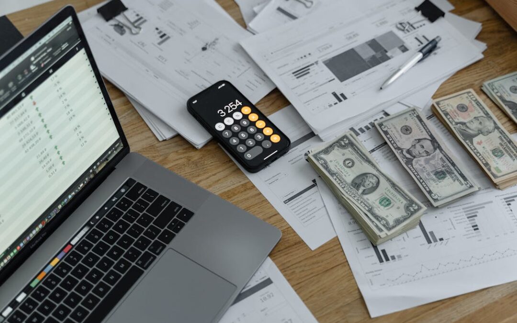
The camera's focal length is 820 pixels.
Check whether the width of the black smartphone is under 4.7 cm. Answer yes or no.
no
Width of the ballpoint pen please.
1.0 cm
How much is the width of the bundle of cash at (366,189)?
6.2 cm
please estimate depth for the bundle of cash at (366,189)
98.7 cm
